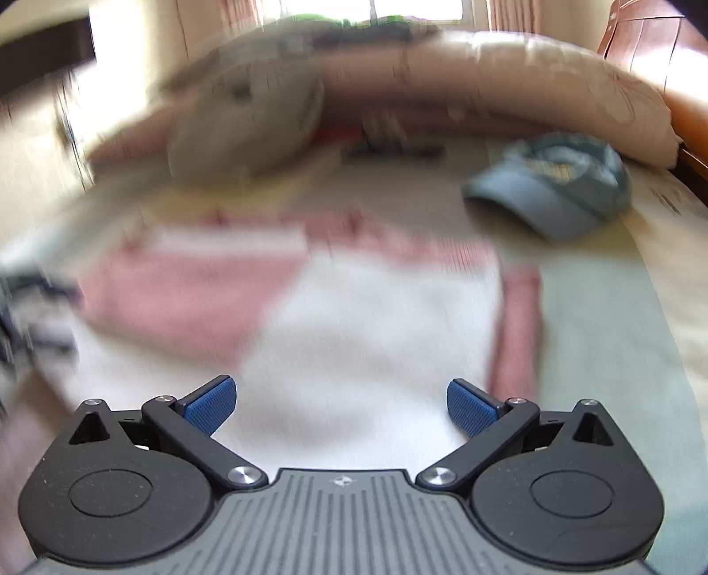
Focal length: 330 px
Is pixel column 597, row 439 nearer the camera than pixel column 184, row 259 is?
yes
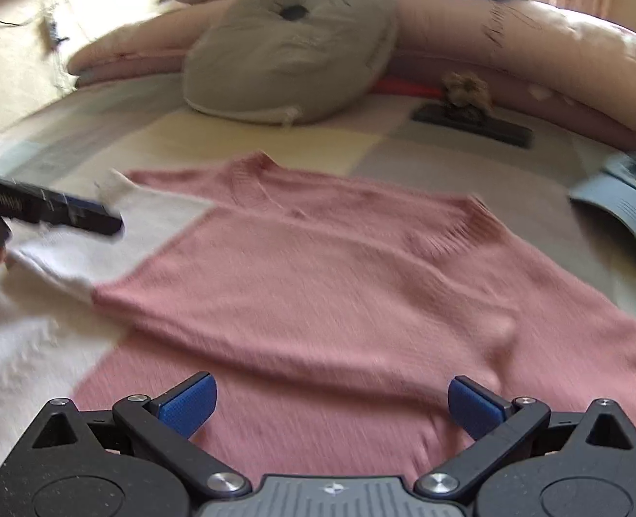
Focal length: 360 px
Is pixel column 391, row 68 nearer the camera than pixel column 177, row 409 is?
no
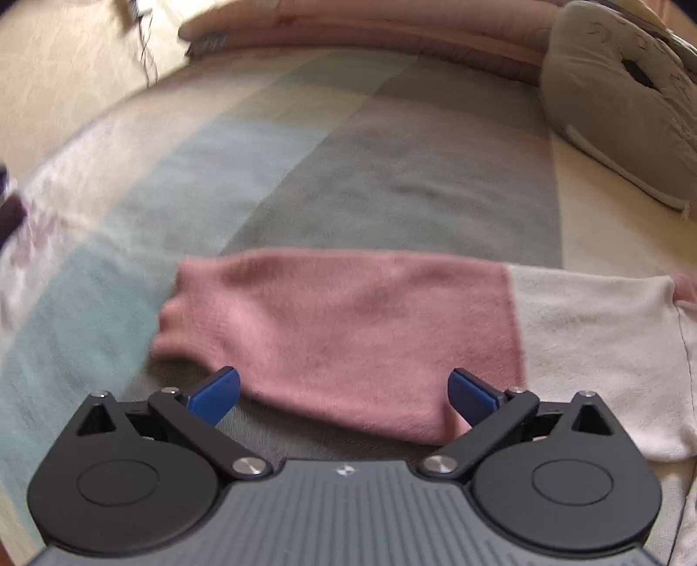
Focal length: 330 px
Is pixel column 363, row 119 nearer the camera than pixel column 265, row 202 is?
no
